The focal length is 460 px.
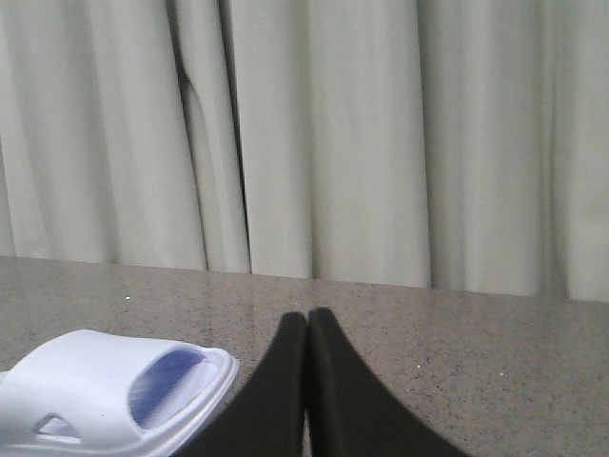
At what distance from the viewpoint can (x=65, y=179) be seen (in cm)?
75.6

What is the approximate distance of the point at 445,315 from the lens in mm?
551

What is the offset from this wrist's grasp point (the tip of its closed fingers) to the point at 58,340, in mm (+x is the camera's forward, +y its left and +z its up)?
(172, 154, -43)

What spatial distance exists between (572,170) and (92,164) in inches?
27.28

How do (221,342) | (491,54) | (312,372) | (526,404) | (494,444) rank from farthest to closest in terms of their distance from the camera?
(491,54)
(221,342)
(526,404)
(494,444)
(312,372)

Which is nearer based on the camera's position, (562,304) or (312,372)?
(312,372)

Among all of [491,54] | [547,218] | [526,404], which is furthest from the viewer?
[547,218]

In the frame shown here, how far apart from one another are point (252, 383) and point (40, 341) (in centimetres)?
52.8

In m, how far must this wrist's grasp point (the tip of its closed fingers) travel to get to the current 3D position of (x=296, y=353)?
0.027

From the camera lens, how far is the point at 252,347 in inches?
19.23

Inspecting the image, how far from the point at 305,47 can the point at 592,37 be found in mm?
341

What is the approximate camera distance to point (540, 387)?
0.408m

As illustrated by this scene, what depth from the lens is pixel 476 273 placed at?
61.6 cm

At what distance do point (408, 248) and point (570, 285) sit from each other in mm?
205

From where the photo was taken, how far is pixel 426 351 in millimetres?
470

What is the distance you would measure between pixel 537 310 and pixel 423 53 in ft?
1.129

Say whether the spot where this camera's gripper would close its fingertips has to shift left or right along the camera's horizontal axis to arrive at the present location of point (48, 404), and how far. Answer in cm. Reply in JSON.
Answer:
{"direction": "left", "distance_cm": 14.1}

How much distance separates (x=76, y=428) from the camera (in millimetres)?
248

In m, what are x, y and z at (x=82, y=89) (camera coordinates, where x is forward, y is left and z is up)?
(0.727, 0.349, 0.199)

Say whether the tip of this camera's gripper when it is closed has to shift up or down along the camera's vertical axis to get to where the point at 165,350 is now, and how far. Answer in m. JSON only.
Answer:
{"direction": "down", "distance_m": 0.050}

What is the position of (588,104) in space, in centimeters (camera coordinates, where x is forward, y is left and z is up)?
(54.9, -32.7, 13.3)

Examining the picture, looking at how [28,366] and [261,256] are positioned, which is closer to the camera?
[28,366]

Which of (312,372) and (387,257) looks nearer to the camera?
(312,372)

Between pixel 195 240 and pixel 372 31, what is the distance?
39.6 centimetres

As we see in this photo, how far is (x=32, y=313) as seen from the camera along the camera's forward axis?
1.923 ft

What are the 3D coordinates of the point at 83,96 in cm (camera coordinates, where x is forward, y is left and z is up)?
(73.0, 34.9, 18.9)

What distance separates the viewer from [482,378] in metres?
0.423
